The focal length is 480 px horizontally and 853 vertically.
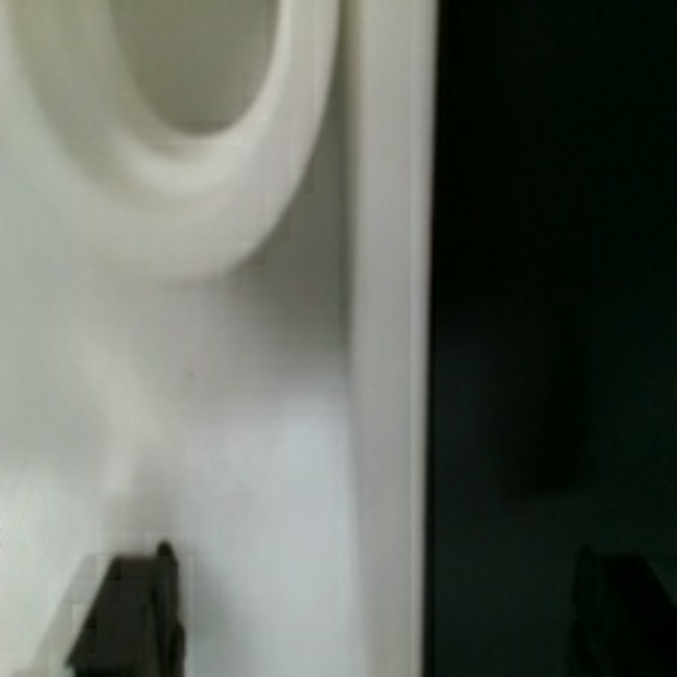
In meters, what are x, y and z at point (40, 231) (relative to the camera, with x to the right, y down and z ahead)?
(-0.046, -0.009, 0.072)

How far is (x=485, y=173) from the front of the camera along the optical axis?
0.261 feet

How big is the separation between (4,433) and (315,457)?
5.1 cm

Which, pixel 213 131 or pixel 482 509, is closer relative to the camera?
pixel 213 131

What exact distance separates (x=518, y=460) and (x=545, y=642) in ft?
0.089

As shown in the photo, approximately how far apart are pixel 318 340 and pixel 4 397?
51mm

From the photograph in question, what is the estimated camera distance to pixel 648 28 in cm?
7.7

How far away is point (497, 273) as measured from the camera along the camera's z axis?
0.084m

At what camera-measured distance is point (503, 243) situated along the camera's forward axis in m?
0.082

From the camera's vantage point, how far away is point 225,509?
87 millimetres

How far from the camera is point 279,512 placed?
0.088 meters

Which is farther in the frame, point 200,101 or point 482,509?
point 482,509

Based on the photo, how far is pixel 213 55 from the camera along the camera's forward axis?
7.0cm

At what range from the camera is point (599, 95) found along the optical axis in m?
0.079

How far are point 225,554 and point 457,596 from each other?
0.153ft

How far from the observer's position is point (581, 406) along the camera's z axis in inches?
3.59

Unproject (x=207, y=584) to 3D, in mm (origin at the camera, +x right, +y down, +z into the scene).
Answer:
(-26, 27, 90)

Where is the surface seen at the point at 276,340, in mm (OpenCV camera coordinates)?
(-11, 1, 81)

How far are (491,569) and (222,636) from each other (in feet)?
0.177
